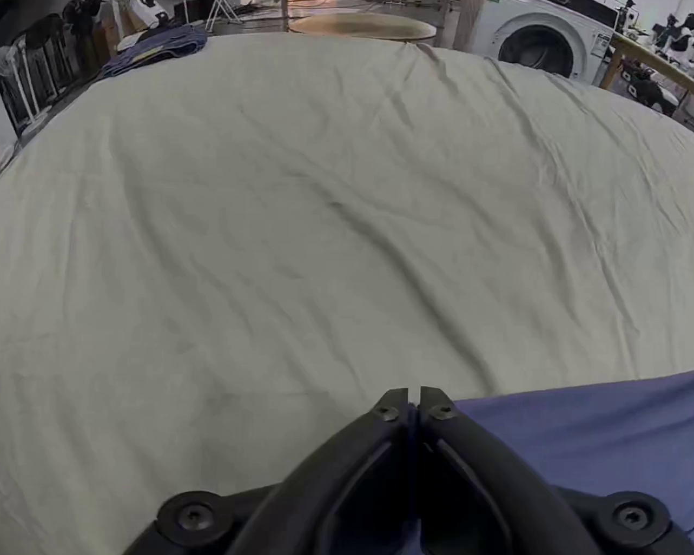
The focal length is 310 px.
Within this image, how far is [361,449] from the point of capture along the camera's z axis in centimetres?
8.1

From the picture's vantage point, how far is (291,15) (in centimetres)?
119.9

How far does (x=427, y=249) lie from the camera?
22.8 cm

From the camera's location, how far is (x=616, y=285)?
20.5 centimetres

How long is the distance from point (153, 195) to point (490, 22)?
4.169 feet

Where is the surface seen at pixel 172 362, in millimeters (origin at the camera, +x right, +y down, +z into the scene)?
(-116, 56, 181)

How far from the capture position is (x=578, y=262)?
0.721 ft

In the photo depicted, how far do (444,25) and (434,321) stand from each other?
1.486 meters

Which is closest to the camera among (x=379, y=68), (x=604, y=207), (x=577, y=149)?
(x=604, y=207)

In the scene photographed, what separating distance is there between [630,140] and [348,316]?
0.611 m

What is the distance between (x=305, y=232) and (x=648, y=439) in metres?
0.292

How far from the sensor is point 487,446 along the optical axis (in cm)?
7.3

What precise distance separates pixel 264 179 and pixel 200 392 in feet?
0.609

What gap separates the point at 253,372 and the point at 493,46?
1361 mm

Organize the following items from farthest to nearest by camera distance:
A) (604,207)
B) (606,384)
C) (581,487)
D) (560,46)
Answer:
(560,46), (604,207), (606,384), (581,487)

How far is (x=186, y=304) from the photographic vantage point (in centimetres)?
20.3

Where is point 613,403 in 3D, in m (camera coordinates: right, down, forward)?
(0.161, 0.085, 0.132)

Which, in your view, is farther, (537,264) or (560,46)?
(560,46)

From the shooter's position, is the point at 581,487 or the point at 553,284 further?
the point at 553,284

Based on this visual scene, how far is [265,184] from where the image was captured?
267mm

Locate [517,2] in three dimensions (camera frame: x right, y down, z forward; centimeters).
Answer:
(57.8, -103.0, 70.7)

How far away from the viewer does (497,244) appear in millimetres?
231

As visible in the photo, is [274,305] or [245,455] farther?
[274,305]
